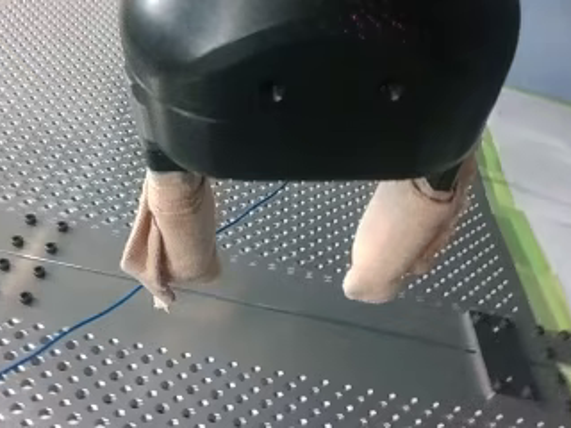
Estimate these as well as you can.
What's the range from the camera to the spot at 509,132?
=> That's 98.4 cm.
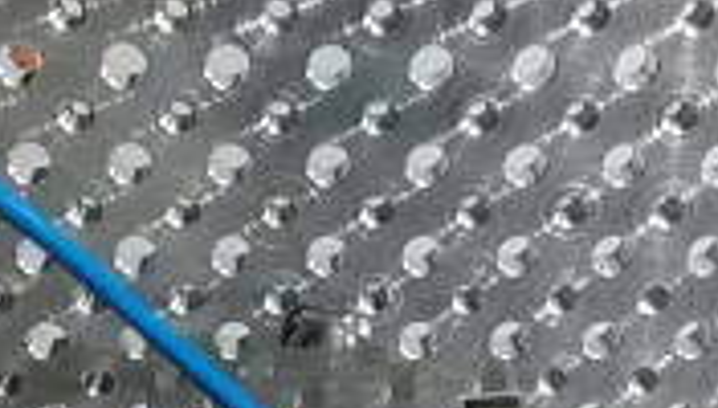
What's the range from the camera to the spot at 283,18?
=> That's 24.6 cm.
